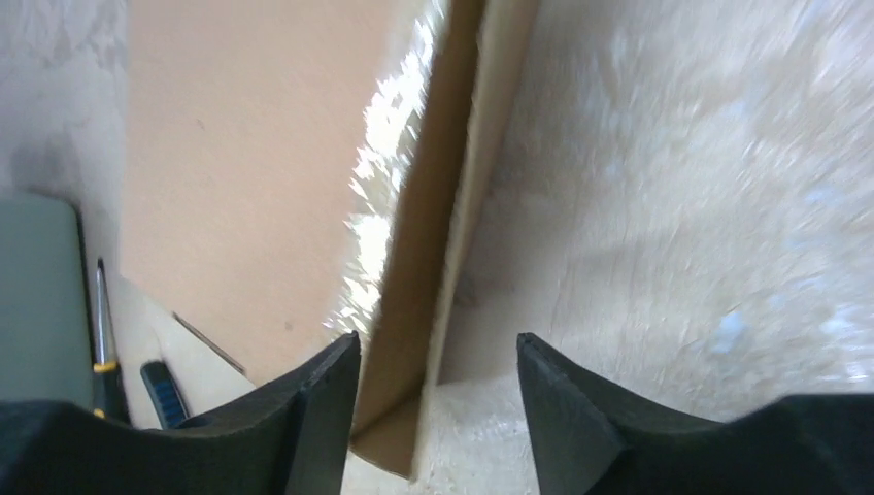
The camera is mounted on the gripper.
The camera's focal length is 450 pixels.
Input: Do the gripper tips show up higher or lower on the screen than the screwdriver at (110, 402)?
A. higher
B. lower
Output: A
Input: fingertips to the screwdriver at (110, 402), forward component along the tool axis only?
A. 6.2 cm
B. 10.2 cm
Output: B
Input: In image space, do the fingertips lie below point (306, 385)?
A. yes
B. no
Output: B
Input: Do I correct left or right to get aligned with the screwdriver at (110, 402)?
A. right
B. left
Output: B
